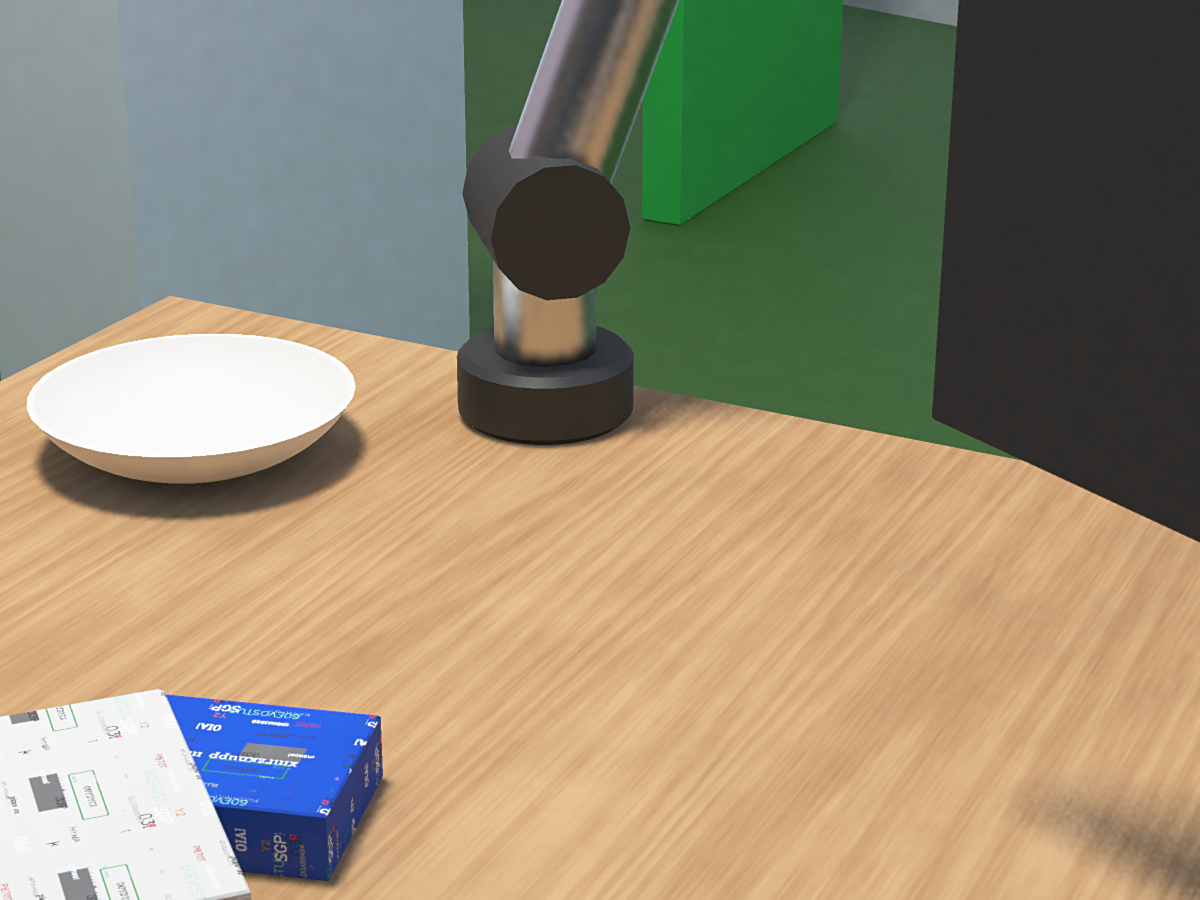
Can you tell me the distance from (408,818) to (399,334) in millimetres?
1697

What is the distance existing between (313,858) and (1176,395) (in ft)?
1.061

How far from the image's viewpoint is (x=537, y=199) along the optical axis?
1.098 m

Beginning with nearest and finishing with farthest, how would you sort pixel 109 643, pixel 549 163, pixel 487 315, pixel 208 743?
pixel 208 743 < pixel 109 643 < pixel 549 163 < pixel 487 315

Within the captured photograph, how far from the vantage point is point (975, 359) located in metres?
0.785

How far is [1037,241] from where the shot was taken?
749 millimetres

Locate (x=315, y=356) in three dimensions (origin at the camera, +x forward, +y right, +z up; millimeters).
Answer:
(1171, -140, 46)

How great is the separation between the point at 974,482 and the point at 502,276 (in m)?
0.244

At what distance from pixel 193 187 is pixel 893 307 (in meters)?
1.360

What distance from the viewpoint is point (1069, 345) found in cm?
74.8

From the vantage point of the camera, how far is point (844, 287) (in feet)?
10.922

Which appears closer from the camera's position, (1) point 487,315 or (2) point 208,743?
(2) point 208,743

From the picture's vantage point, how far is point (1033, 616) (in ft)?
3.230

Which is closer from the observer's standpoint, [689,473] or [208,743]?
[208,743]

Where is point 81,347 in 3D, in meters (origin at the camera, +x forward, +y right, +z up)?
(1.262, -0.276, 0.054)

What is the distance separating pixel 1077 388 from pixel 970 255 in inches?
2.33

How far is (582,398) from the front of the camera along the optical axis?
3.727 feet

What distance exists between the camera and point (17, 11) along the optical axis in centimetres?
204.0

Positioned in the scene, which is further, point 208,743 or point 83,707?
point 208,743

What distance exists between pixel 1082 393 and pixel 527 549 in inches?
13.82

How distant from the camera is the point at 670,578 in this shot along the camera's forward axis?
1.016 m

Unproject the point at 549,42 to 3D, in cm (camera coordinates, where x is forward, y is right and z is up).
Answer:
(111.0, -2.4, 19.0)

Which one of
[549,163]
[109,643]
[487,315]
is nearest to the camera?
[109,643]
